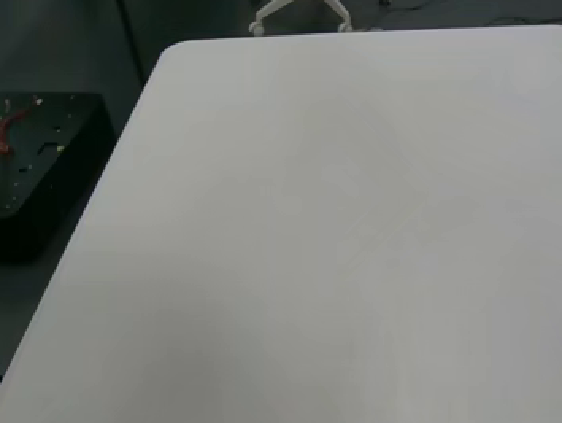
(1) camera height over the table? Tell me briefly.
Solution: The lens's height over the table is 49 cm.
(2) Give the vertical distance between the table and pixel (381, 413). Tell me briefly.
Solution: Relative to the table, the height of pixel (381, 413) is 0 cm.
